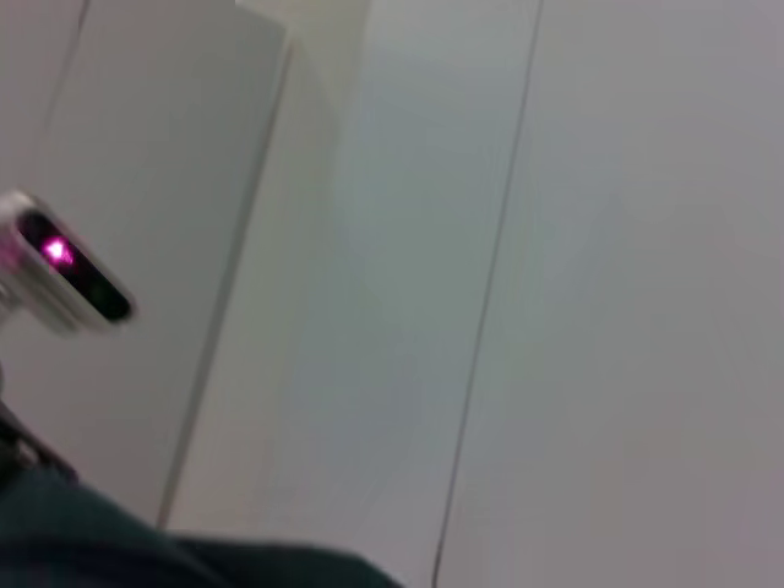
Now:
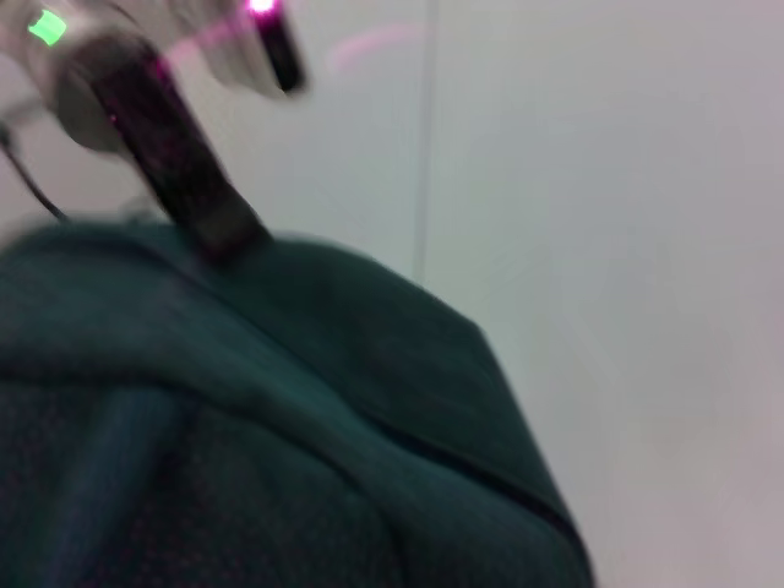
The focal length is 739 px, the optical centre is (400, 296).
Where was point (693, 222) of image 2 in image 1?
[732, 480]
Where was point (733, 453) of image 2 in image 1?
out of view
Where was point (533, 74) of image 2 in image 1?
[574, 294]
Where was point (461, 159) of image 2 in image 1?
[496, 365]
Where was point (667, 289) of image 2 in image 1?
[700, 548]
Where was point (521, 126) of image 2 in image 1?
[558, 344]
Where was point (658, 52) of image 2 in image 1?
[700, 296]
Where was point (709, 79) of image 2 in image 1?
[752, 333]
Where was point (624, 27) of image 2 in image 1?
[666, 266]
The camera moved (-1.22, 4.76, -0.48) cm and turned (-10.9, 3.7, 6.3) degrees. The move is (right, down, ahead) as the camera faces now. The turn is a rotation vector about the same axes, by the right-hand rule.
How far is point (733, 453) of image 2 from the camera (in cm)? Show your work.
In image 1: out of view, so can't triangulate
Estimated depth ≈ 44.5 cm
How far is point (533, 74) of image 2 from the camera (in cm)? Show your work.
In image 1: (574, 294)
Lens distortion: small
Without the rotation = (574, 294) rotated by (10.9, -3.7, -6.3) degrees = (518, 136)
Shift in y = 136 - 74 = 62 px
Pixels from centre = 136 - 296 = -160 px
Depth = (focal length * move down - pixels from centre * move ahead) / shift = (739 * 4.76 - (-160) * (-0.48)) / 62 = (3517.64 - 76.8) / 62 = 3440.84 / 62 = 55.5 cm
